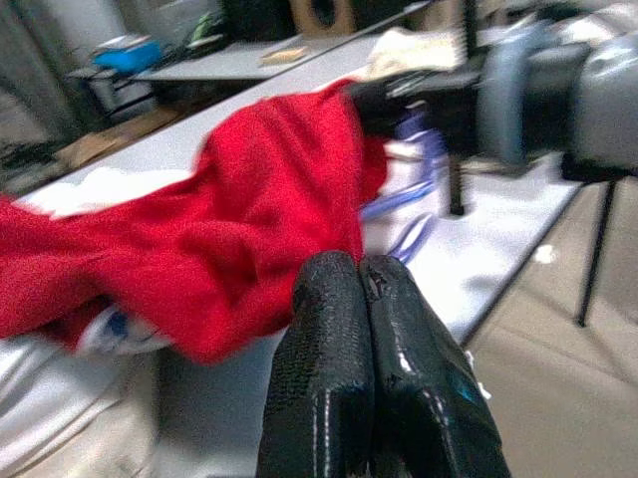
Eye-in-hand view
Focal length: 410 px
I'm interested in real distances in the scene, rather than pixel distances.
Euclidean the point at (545, 144)–the point at (54, 318) = 24 centimeters
camera-to-point at (353, 319) distance = 7 centimeters
d(the point at (505, 70), the point at (200, 177)) = 20 centimeters
